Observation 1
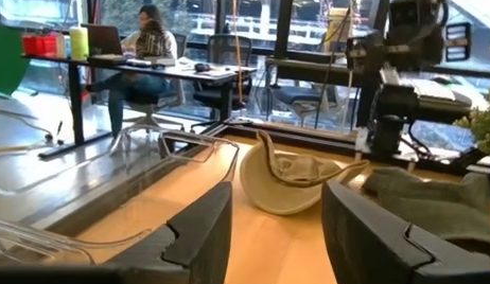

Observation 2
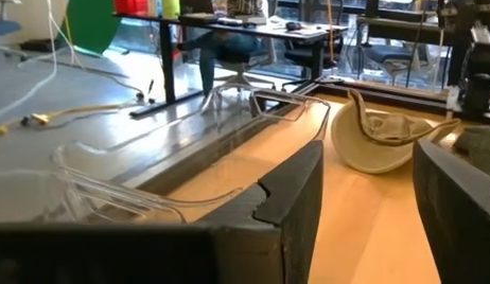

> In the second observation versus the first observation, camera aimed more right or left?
left
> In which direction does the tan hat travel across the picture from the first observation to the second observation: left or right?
right
